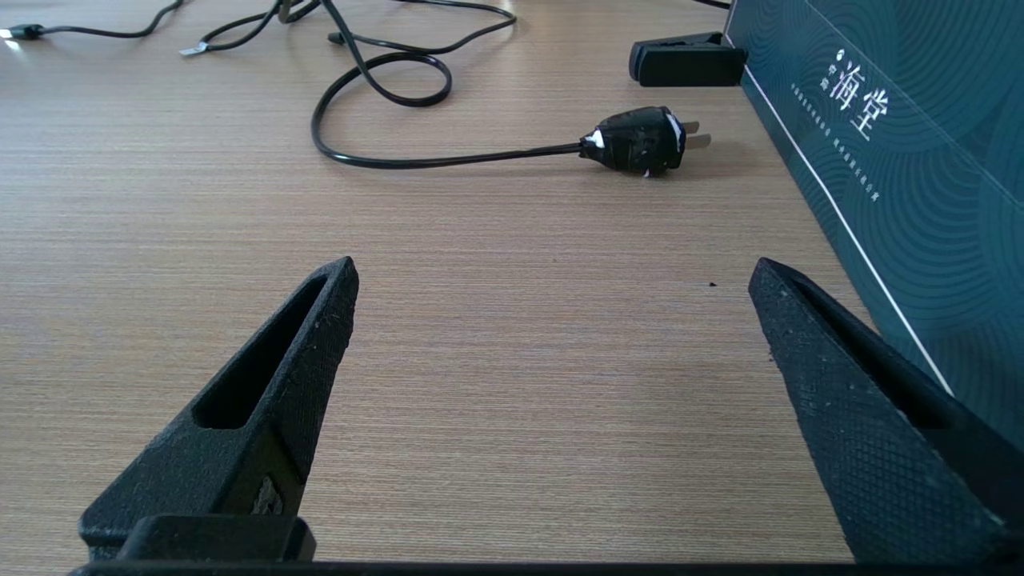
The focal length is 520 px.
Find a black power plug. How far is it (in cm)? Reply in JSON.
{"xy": [638, 141], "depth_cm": 22.0}
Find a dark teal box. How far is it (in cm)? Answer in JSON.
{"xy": [883, 78], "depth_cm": 17.4}
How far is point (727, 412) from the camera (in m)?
0.15
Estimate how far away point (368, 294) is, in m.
0.19
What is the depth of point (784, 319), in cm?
10.7
